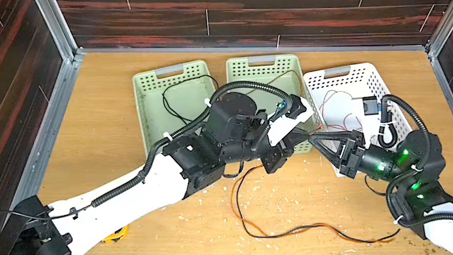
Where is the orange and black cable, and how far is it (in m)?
(391, 236), 0.857 m
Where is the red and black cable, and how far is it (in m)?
(289, 70), 1.118 m
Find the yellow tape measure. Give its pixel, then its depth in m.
(119, 233), 0.849 m
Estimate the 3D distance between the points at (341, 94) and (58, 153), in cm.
78.5
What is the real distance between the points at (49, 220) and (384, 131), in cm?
56.1
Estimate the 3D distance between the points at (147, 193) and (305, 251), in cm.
49.1
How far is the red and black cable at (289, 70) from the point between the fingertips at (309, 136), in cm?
39.9
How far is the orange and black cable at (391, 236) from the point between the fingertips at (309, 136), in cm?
33.6
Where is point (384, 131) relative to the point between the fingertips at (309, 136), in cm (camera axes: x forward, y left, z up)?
-4.6, -13.0, 1.6
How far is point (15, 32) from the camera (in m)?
0.96
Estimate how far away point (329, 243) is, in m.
0.85
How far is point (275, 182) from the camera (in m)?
0.95
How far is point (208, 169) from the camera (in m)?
0.57
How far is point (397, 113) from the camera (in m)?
0.98
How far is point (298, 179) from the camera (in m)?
0.95
